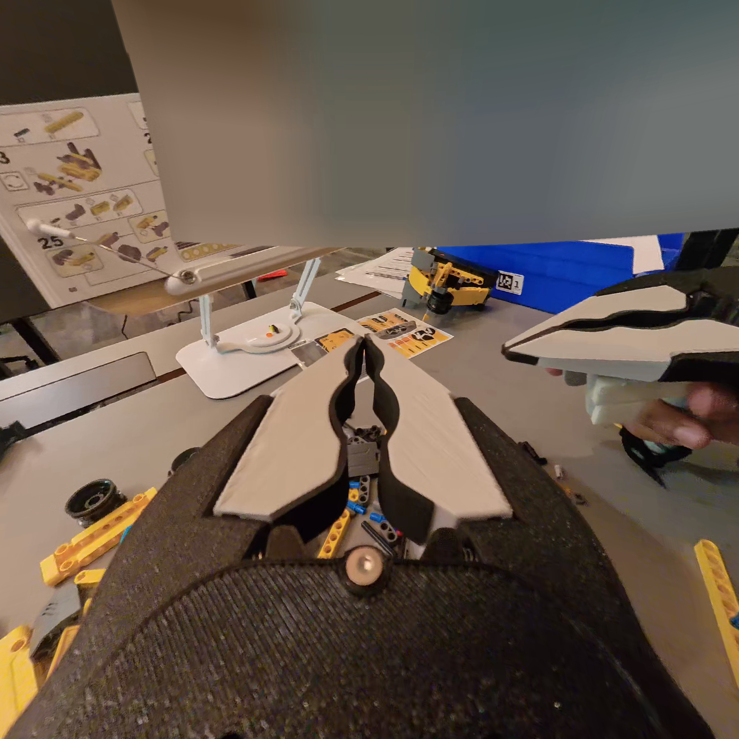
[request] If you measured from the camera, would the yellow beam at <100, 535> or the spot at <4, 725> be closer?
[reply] Between the yellow beam at <100, 535> and the spot at <4, 725>, the one closer to the camera is the spot at <4, 725>.
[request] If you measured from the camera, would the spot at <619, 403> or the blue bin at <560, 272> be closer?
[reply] Between the spot at <619, 403> and the blue bin at <560, 272>, the one closer to the camera is the spot at <619, 403>.
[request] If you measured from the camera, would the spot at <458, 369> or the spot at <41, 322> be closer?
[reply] Between the spot at <458, 369> and the spot at <41, 322>, the one closer to the camera is the spot at <458, 369>.
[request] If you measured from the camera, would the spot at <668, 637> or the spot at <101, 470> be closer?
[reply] Between the spot at <668, 637> and the spot at <101, 470>, the one closer to the camera is the spot at <668, 637>.
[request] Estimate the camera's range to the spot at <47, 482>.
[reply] The camera is separated from the spot at <47, 482> by 10.7 inches.
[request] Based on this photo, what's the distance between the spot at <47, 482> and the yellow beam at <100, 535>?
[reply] The spot at <47, 482> and the yellow beam at <100, 535> are 4.1 inches apart.
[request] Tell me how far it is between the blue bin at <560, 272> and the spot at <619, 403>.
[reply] The estimated distance from the spot at <619, 403> to the blue bin at <560, 272> is 11.7 inches.
